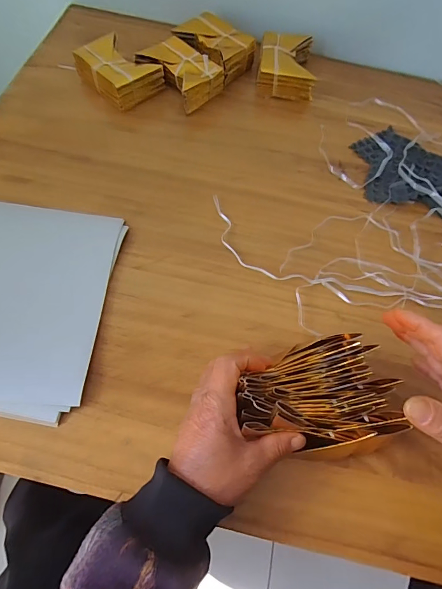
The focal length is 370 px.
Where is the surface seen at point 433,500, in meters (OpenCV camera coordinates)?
(0.185, 0.180, 0.323)

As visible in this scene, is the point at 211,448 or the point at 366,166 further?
the point at 366,166

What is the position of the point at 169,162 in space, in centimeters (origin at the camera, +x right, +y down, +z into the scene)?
(-6.6, -16.8, 47.2)

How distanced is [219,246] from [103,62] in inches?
11.91

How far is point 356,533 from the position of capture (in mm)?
308

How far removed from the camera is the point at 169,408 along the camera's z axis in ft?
1.121

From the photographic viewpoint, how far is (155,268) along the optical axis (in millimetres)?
405

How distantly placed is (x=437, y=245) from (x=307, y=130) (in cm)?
22.9

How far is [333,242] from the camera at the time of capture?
43.1 cm

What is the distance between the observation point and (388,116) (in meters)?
0.526

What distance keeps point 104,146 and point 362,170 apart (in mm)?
337

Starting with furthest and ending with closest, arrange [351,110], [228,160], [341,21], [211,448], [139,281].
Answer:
1. [341,21]
2. [351,110]
3. [228,160]
4. [139,281]
5. [211,448]

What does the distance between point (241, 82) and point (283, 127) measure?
0.114 m

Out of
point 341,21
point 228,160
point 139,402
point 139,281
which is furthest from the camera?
point 341,21

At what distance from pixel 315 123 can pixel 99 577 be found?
54.6cm

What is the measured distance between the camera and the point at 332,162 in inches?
19.36

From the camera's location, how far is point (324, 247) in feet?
1.404

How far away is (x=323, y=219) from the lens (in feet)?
1.463

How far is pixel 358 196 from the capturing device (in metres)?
0.466

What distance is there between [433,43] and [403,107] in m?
0.836

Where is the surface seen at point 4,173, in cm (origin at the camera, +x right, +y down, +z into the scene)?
(-26.0, -14.6, 44.7)

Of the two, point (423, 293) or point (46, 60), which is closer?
point (423, 293)

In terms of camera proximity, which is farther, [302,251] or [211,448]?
[302,251]
